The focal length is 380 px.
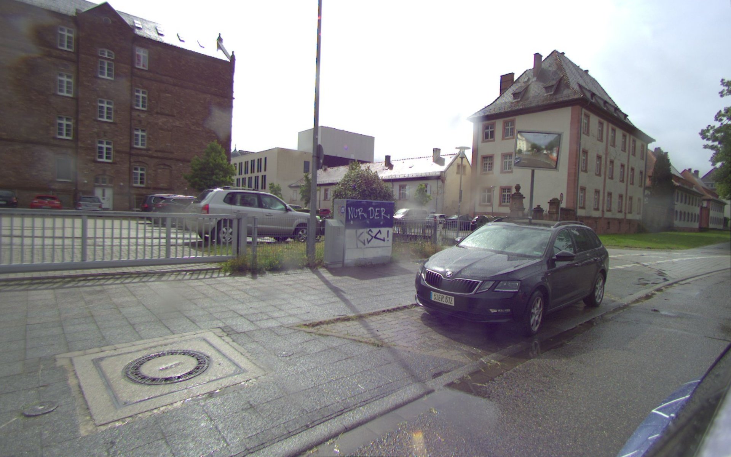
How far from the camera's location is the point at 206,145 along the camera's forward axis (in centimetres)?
3637

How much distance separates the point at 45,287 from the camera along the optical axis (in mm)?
5702

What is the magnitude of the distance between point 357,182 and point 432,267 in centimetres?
787

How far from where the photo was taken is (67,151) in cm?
3498

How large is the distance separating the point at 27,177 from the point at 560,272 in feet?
141

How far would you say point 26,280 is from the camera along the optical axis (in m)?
6.00

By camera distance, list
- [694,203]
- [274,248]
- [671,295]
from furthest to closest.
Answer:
[694,203] → [274,248] → [671,295]

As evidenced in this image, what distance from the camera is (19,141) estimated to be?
32.9m

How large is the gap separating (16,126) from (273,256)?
3805 centimetres

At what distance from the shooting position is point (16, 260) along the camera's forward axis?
710 centimetres

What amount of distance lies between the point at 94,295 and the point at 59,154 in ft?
126

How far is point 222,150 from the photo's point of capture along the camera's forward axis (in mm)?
36965

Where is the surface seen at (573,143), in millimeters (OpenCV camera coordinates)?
(18928, -6951, 33666)

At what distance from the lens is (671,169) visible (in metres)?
57.4

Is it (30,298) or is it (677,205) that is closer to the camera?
(30,298)

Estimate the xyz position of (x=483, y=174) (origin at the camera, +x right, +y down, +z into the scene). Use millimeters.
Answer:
(13164, -5099, 40568)

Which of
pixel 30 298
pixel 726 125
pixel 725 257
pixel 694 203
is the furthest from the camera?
pixel 694 203

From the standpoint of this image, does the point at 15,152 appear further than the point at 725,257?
Yes

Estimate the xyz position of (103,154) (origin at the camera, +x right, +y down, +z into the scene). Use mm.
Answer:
(-24736, -6406, 36325)

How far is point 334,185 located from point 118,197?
32213mm

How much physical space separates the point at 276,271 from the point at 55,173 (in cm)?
3772

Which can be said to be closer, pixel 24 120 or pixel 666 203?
pixel 24 120

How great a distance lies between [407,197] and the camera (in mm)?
49075
